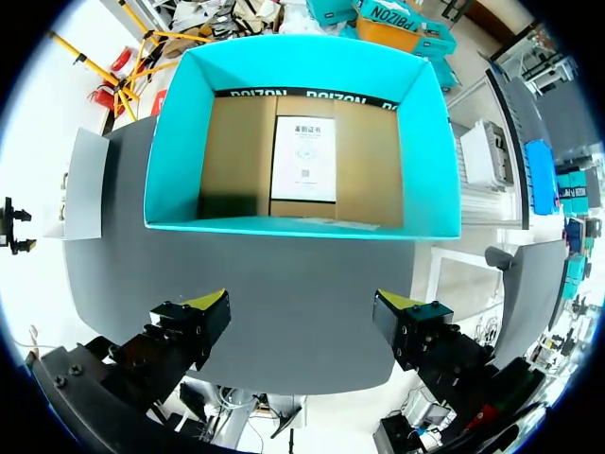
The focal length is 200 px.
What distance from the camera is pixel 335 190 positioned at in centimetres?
34.6

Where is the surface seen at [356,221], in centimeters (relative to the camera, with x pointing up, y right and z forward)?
(0.5, 9.4, 34.6)

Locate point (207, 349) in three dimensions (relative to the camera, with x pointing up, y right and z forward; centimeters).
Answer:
(-6.2, -4.8, 7.6)

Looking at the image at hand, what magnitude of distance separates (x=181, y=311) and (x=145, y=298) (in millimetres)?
452

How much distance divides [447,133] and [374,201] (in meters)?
0.181

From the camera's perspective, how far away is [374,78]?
0.264 meters

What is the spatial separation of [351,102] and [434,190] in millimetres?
238

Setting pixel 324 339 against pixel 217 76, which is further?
pixel 324 339

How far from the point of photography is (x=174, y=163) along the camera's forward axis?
0.244 meters

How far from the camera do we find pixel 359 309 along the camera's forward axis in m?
0.354

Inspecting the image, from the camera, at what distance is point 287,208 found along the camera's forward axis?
345 mm

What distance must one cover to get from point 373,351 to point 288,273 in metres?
0.265

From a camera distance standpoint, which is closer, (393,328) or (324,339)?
(393,328)

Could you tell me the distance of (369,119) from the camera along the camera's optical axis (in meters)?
0.344

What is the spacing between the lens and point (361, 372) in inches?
14.10

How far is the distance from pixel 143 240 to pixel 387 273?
529mm

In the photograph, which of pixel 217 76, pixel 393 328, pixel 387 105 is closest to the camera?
pixel 393 328

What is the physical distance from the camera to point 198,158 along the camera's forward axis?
0.317 metres

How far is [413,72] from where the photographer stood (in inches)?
8.78

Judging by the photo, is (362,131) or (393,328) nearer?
(393,328)

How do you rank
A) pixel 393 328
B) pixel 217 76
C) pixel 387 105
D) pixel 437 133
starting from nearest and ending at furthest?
pixel 393 328, pixel 437 133, pixel 217 76, pixel 387 105

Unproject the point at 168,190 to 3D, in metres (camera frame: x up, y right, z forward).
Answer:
(0.049, -0.194, 0.237)

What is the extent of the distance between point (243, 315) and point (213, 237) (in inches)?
6.36
